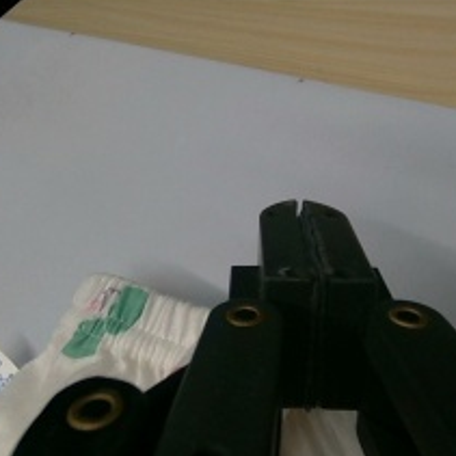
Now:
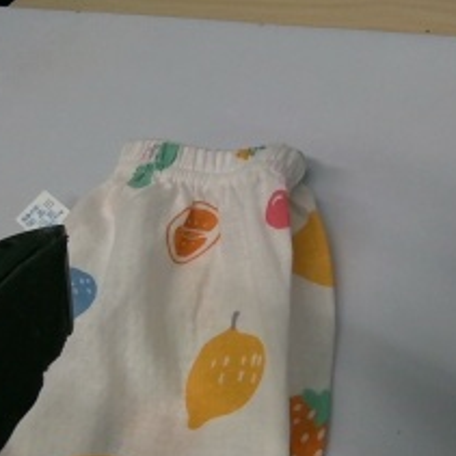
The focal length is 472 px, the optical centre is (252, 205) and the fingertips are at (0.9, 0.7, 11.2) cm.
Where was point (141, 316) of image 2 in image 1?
out of view
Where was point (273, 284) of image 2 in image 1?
out of view
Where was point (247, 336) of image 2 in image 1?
out of view
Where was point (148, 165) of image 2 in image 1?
[96, 321]
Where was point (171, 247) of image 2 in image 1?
out of view
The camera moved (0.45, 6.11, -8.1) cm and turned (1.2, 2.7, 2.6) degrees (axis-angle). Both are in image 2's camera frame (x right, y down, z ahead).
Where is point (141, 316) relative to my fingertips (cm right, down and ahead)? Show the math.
In image 1: out of view, so can't triangulate
Estimated depth ≈ 17.0 cm
Right of the camera = (x - centre x) * depth / focal length = (141 - 252) * 17.0 / 472 = -4.0 cm
Down from the camera = (y - centre y) * depth / focal length = (316 - 205) * 17.0 / 472 = 4.0 cm
From the fingertips = (right, down, depth) - fingertips = (-4.0, 4.0, 17.0) - (0.9, 0.7, 11.2) = (-4.9, 3.3, 5.8) cm
Between the fingers? no
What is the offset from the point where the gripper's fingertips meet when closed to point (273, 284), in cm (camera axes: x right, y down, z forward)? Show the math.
In image 1: out of view, so can't triangulate
Estimated depth ≈ 15.9 cm
Right of the camera = (x - centre x) * depth / focal length = (273 - 252) * 15.9 / 472 = 0.7 cm
Down from the camera = (y - centre y) * depth / focal length = (284 - 205) * 15.9 / 472 = 2.7 cm
From the fingertips = (right, down, depth) - fingertips = (0.7, 2.7, 15.9) - (0.9, 0.7, 11.2) = (-0.2, 2.0, 4.7) cm
Between the fingers? no
